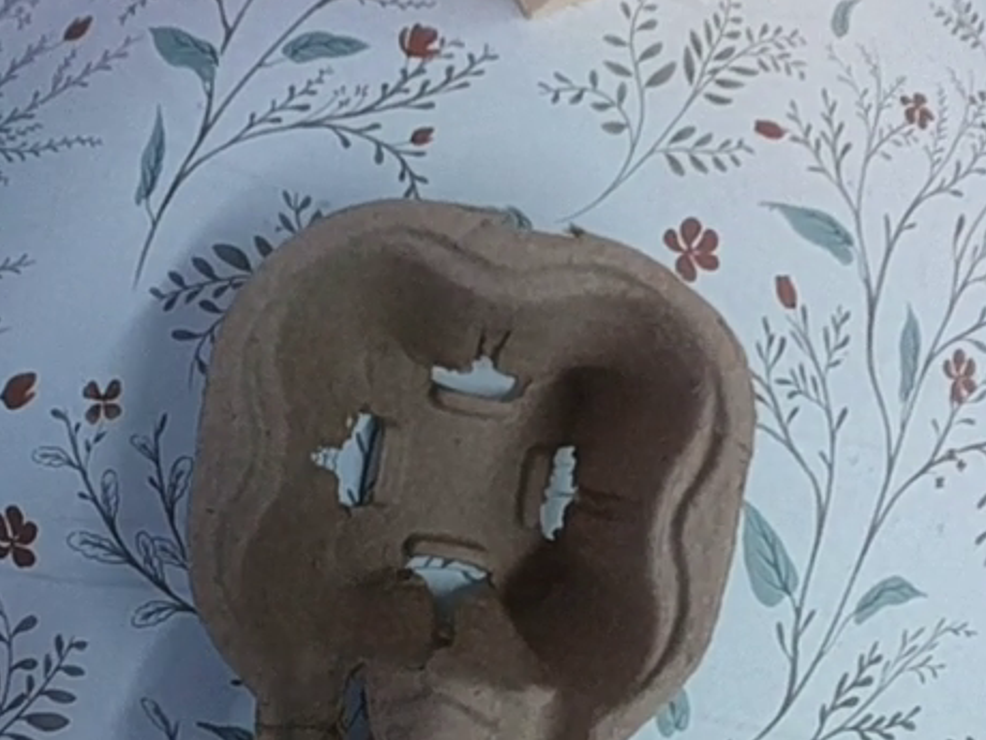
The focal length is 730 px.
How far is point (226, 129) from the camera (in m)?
0.17
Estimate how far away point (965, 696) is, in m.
0.19
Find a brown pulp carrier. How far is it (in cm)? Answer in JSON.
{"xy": [468, 457], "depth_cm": 17.5}
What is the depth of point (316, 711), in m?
0.14
